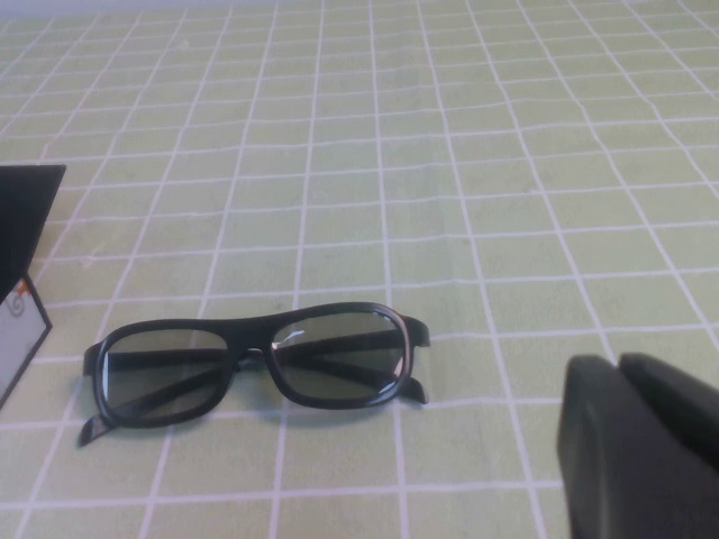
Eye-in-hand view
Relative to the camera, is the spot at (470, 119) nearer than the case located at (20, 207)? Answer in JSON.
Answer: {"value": false}
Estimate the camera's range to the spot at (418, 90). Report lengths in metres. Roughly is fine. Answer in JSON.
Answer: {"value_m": 0.55}
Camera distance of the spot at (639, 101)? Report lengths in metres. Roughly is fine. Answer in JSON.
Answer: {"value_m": 0.50}
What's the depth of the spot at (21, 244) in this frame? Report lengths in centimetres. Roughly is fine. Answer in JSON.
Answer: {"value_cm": 33}
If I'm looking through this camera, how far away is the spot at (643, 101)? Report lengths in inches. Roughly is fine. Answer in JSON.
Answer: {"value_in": 20}
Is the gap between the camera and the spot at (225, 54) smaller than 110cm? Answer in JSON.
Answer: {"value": true}
